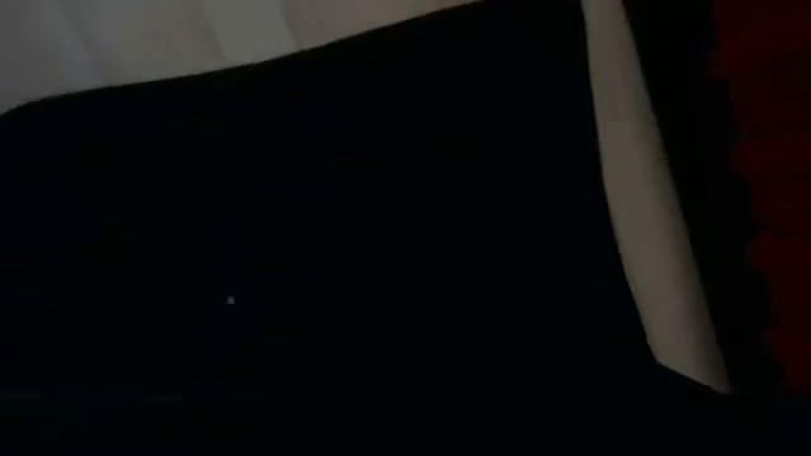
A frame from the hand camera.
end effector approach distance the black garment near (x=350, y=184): 0.043 m
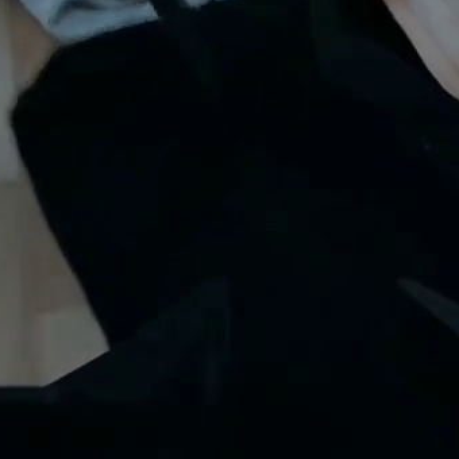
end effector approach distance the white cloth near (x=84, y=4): 0.218 m
